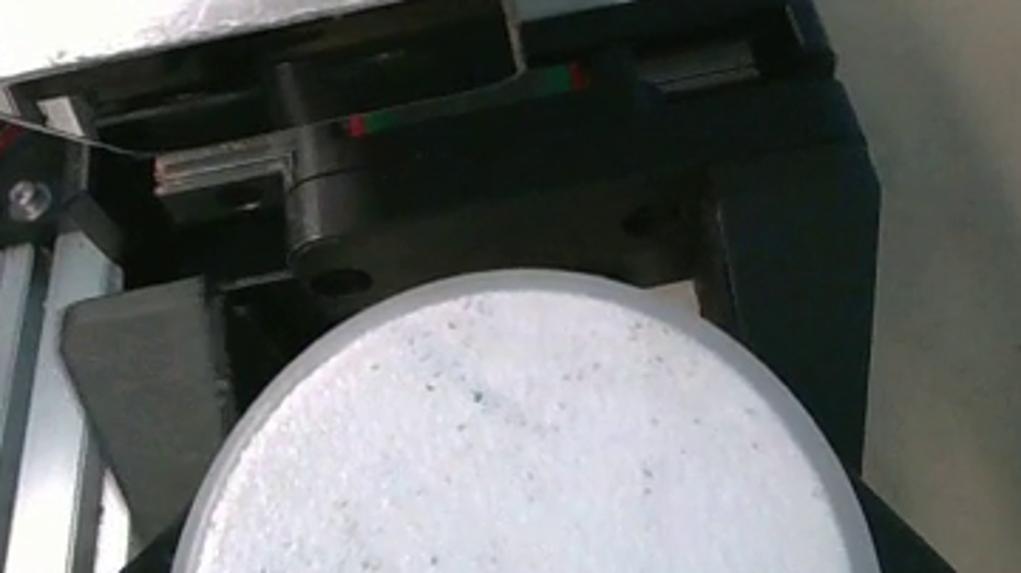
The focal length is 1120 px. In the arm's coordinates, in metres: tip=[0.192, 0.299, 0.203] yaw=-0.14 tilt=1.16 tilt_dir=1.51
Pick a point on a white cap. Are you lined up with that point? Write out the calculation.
White cap: at (520, 560)
Spot straight below the gripper: (536, 508)
Gap right in the image ≈ 0.005 m
Gap up in the image ≈ -0.014 m
Image right, in the arm's axes = (cos(yaw), sin(yaw)) = (cos(-0.14), sin(-0.14)) = (0.990, -0.140)
Image up, in the arm's axes = (-sin(yaw), cos(yaw)) = (0.140, 0.990)
Move = gap right · image right + gap up · image up = 0.005 · (0.990, -0.140) + (-0.014) · (0.140, 0.990) = (0.003, -0.015) m
Goal = tip + move = (0.192, 0.299) + (0.003, -0.015) = (0.195, 0.284) m
Distance to move = √(0.003² + (-0.015)²) = 0.015 m
Lined up (within 0.02 m)? 0.015 < 0.02, so yes
